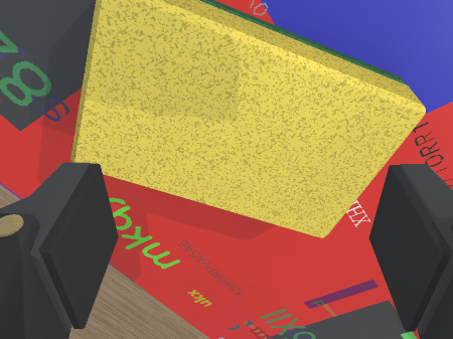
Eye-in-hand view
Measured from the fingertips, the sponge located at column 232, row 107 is 1.6 inches away.
